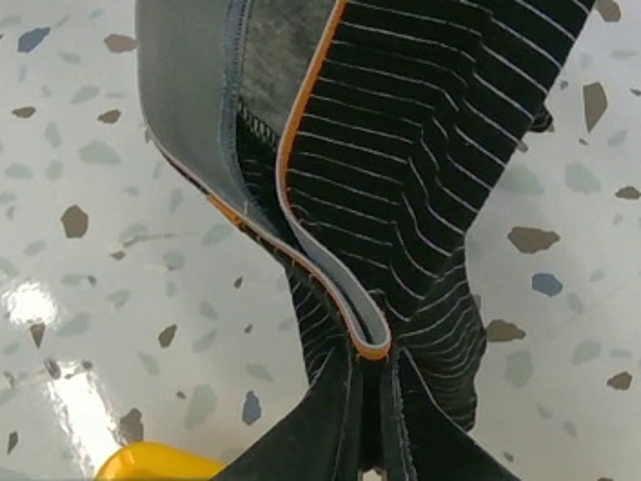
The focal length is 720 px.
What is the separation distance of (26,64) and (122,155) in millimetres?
86

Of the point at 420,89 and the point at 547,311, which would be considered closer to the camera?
the point at 420,89

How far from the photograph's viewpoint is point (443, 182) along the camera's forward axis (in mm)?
136

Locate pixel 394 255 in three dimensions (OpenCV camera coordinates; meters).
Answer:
(0.015, 0.003, 0.141)

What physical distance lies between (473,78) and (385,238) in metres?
0.04

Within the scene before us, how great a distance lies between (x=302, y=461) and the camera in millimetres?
85

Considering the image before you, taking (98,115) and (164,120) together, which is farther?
(98,115)

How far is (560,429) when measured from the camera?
1.081 feet

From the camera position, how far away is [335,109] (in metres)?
0.14

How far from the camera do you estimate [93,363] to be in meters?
0.36

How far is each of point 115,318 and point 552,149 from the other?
0.812 ft

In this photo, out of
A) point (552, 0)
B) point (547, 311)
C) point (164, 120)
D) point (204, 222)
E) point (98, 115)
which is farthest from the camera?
point (98, 115)

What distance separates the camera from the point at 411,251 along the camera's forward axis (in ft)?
0.46

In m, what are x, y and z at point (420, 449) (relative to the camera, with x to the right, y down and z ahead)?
(0.013, 0.026, 0.088)

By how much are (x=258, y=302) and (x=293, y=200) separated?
22.5cm

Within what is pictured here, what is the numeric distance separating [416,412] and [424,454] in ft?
0.05

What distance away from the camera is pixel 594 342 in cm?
34.4

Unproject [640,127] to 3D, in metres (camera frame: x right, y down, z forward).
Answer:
(0.178, -0.063, 0.386)

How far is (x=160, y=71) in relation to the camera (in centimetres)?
15.2

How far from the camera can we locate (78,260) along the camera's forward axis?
1.248 ft

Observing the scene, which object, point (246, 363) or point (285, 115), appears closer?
point (285, 115)

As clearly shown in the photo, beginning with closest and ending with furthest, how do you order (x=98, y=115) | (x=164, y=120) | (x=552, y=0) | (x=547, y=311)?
(x=552, y=0) → (x=164, y=120) → (x=547, y=311) → (x=98, y=115)

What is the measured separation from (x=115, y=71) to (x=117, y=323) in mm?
150
